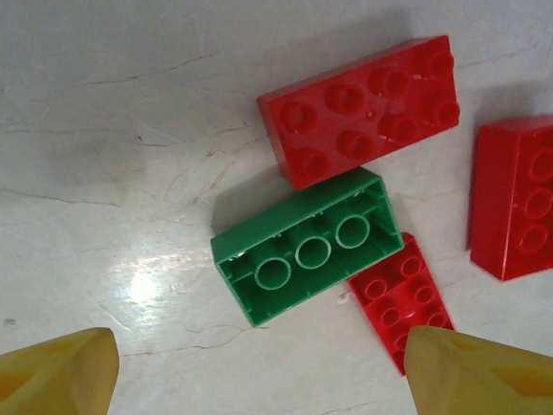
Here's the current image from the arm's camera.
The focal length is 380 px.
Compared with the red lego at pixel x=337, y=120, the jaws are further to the left in the image.
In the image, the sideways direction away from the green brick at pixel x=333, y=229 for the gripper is left.
